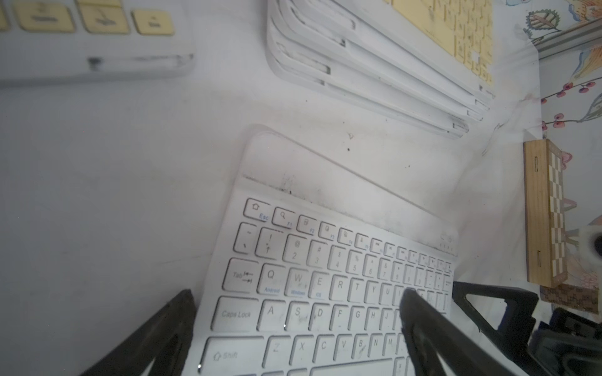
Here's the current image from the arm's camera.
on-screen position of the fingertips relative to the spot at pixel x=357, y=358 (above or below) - Above
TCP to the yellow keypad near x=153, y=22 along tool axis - 49 millimetres
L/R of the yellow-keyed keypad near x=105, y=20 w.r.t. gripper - Left
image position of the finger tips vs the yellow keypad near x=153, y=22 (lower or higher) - Lower
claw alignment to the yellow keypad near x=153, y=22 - Left by 63 millimetres, up by 105 millimetres
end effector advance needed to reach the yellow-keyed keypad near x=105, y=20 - 38 millimetres
